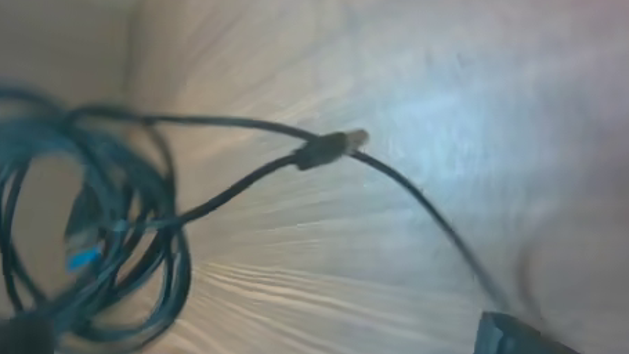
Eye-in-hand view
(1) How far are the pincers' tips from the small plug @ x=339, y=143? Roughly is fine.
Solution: 24 cm.
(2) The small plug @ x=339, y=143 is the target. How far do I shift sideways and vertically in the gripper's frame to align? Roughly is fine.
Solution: 5 cm right, 4 cm down.
